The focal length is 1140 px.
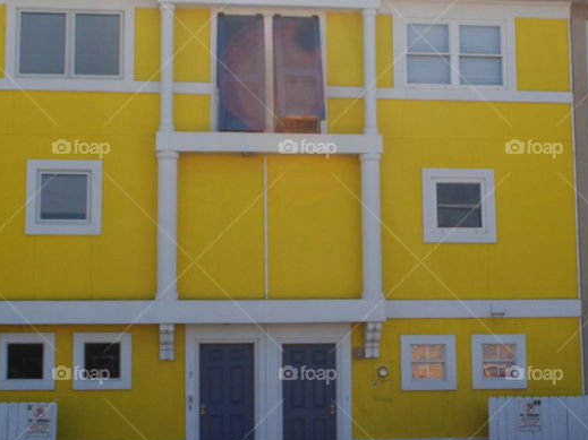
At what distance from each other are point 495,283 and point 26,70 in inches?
357

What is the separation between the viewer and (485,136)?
67.7ft

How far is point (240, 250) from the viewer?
777 inches

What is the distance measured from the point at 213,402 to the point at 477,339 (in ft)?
15.6

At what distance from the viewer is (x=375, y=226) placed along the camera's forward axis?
1972 centimetres

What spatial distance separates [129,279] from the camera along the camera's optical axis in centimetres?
1944

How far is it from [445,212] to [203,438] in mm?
5813

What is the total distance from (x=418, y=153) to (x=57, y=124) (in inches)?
250

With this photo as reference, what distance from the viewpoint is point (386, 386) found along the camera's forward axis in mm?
19929

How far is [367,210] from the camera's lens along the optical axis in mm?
19755

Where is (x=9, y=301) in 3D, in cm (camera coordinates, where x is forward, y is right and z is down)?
(1893, -470, 135)

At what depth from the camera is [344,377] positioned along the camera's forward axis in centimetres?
1982

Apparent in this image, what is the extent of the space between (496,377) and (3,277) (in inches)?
343

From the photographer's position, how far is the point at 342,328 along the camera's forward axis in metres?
19.9

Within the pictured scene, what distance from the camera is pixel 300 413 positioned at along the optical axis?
19796 mm

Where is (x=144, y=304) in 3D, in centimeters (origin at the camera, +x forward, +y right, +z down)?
(1906, -249, 141)

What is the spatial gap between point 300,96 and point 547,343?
621 cm

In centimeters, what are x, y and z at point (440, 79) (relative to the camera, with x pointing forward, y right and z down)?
(2071, 266, -255)
